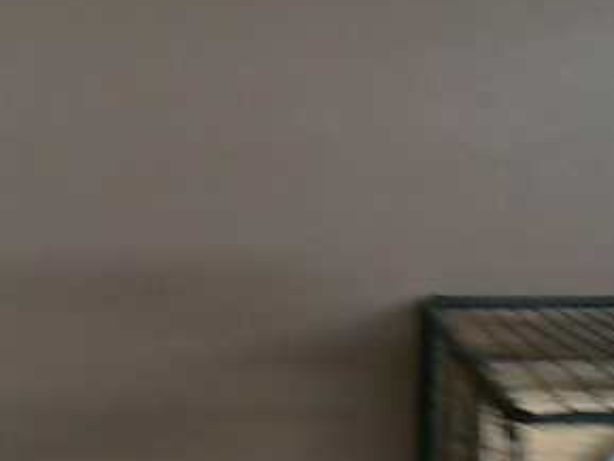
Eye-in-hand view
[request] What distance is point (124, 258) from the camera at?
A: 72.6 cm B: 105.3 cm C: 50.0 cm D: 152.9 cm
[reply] C: 50.0 cm
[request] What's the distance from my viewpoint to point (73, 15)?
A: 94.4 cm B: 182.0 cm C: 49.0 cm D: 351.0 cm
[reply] C: 49.0 cm
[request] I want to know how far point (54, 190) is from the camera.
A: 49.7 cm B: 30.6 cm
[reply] A: 49.7 cm
